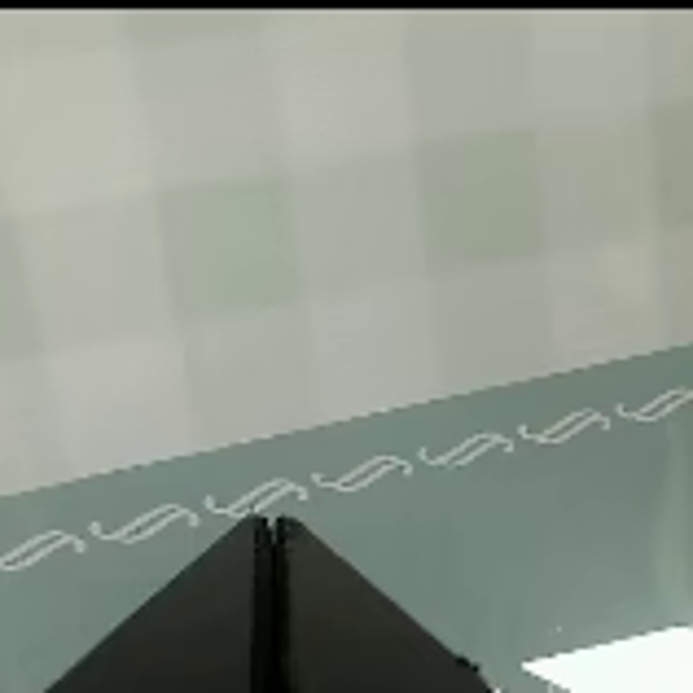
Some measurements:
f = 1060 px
How far from the camera would you say the spot at <208, 142> is, in inches? No need to be exact. Reply in plain English. Answer: Judging by eye, the spot at <208, 142> is 12 inches from the camera.
How far from the camera would you say the spot at <432, 41> is, in inches? No need to be exact. Reply in plain English. Answer: Judging by eye, the spot at <432, 41> is 12 inches from the camera.
How far from the camera would you say the spot at <471, 296> is, in inches? No need to be exact. Reply in plain English. Answer: Judging by eye, the spot at <471, 296> is 13 inches from the camera.
How far from the camera would you say the spot at <493, 581> is, in inches? No need to be exact. Reply in plain English. Answer: Judging by eye, the spot at <493, 581> is 14 inches from the camera.
How far from the camera would you say the spot at <256, 326> is, in inches? No need to be exact. Reply in plain English. Answer: Judging by eye, the spot at <256, 326> is 12 inches from the camera.
